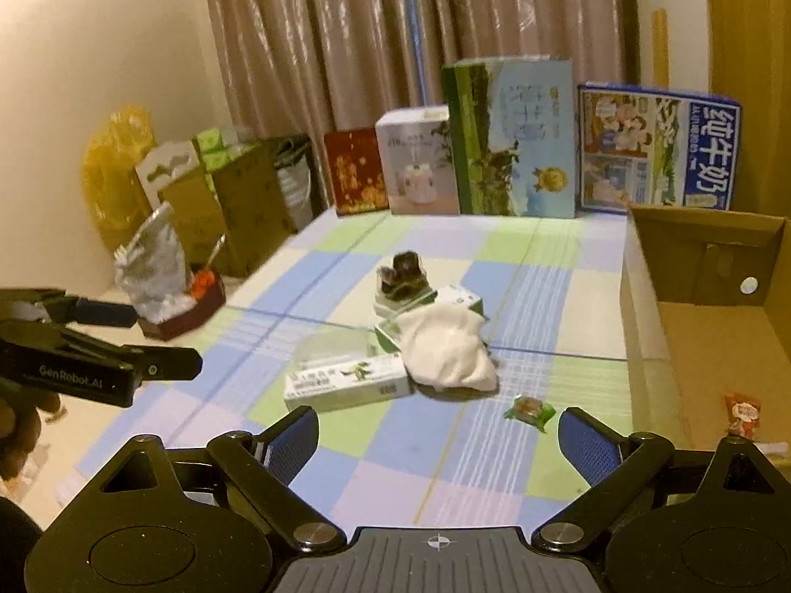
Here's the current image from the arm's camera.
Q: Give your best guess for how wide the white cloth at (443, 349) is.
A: Somewhere near 79 mm.
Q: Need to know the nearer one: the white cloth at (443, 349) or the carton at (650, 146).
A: That's the white cloth.
